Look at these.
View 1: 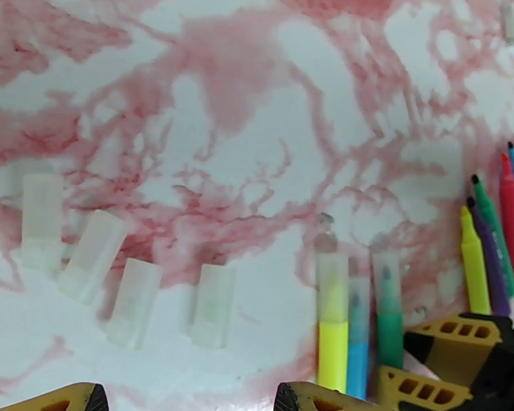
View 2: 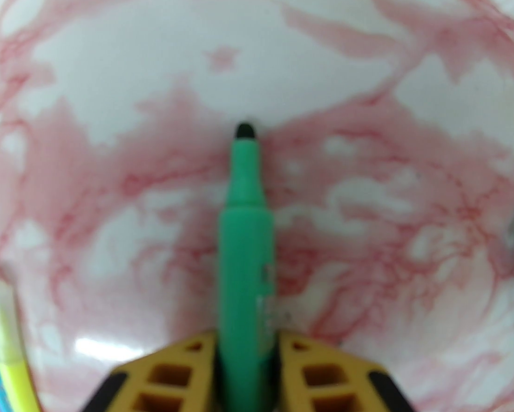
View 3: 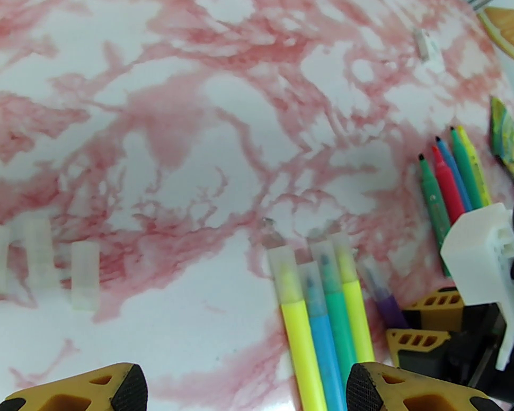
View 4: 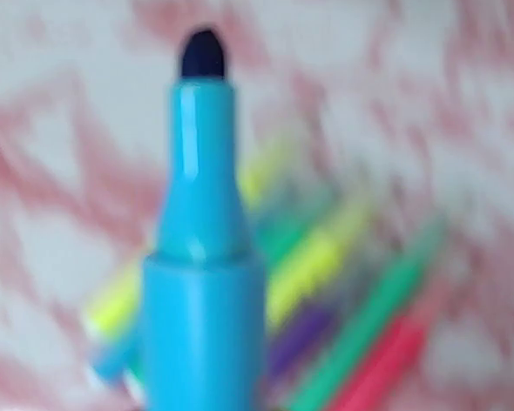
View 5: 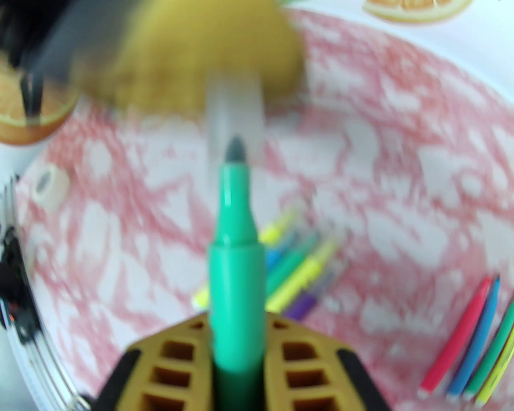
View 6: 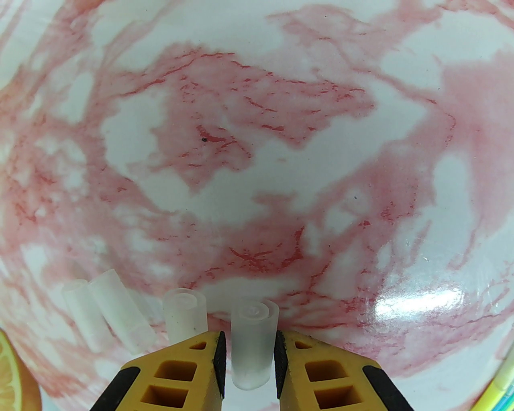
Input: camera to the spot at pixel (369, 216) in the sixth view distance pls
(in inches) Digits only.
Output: 3
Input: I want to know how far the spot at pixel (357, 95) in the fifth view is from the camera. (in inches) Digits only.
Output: 11
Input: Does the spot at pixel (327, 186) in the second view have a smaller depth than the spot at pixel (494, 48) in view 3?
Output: Yep.
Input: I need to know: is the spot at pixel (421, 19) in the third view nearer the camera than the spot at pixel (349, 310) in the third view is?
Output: Nope.
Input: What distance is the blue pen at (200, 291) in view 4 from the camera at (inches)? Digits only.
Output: 2
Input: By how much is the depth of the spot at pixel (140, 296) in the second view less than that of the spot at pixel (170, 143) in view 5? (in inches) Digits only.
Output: 9
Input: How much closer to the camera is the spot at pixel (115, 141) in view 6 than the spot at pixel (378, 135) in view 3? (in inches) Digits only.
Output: 8
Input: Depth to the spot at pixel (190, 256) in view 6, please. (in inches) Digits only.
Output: 4
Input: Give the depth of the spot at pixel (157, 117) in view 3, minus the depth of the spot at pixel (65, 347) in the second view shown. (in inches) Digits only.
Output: 5
